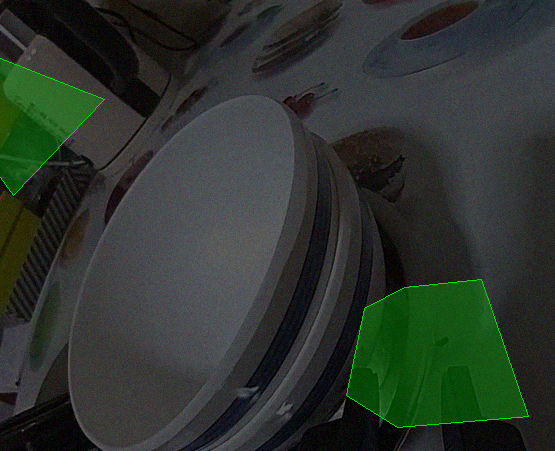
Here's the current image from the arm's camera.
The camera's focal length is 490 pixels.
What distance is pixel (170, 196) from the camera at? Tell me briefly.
Approximately 179 millimetres.

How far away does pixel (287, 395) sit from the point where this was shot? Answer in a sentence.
Its depth is about 105 millimetres.

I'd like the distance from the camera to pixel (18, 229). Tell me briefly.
625 millimetres or so.

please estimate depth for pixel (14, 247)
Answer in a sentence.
It's 615 millimetres away.

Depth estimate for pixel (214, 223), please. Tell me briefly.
Looks like 177 millimetres.

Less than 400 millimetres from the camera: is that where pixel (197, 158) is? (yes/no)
Yes

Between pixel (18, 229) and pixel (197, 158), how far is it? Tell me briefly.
About 568 millimetres apart.

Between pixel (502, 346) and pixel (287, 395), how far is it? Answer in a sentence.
I get 80 millimetres.

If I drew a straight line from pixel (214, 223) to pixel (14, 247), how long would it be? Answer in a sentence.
They're about 560 millimetres apart.

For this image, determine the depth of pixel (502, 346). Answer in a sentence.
That's 143 millimetres.

